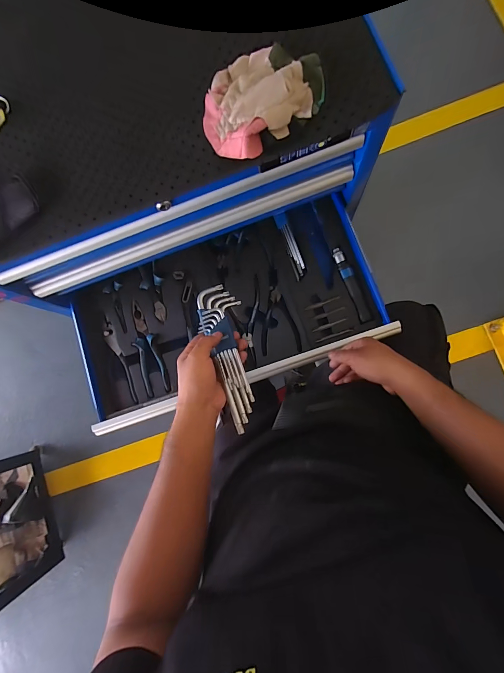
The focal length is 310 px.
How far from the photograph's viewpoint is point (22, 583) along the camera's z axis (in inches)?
43.01

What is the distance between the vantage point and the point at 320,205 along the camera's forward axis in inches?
25.24

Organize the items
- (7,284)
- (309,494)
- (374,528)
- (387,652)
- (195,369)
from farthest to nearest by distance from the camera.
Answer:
(7,284), (195,369), (309,494), (374,528), (387,652)

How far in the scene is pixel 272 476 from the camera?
13.67 inches

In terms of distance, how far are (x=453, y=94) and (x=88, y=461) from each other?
2562mm

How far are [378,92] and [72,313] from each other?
65.2 cm

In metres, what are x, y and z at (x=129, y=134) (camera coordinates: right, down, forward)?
(-0.173, -0.285, 0.440)

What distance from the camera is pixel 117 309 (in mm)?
661

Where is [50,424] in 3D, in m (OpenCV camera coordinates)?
(-0.918, 0.402, 1.420)

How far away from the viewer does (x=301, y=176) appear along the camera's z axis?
0.531m

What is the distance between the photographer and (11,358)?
4.843ft

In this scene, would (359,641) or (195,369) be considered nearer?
(359,641)

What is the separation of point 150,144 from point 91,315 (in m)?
0.377

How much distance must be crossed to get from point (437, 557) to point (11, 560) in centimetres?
166.9

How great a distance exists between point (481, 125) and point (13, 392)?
250.2 centimetres

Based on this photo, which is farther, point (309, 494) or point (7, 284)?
point (7, 284)

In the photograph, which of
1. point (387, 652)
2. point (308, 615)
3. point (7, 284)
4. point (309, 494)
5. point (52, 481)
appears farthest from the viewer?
point (52, 481)

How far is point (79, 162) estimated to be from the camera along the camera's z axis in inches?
17.28

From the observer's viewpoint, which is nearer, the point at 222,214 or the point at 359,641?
the point at 359,641

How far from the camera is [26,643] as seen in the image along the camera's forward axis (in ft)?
4.585

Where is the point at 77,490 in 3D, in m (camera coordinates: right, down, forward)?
(-0.764, 0.673, 1.366)

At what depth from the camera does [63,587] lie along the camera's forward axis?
136.6 centimetres

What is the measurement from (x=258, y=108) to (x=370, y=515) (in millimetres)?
456
